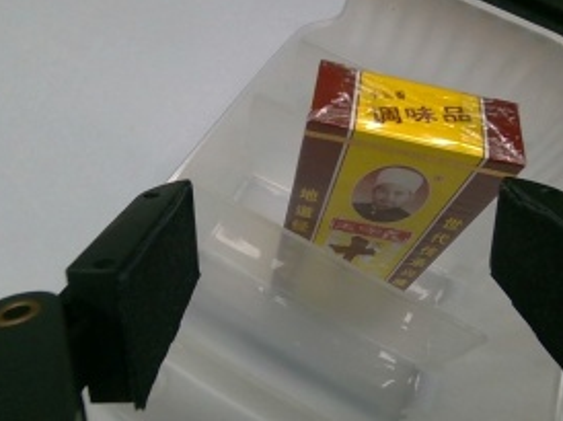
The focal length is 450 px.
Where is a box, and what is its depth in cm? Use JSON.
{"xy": [411, 146], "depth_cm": 11.8}
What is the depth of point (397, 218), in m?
0.148
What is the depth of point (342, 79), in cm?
12.5
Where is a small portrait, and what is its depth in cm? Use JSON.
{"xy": [391, 189], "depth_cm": 13.6}
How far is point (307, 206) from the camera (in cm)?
15.0
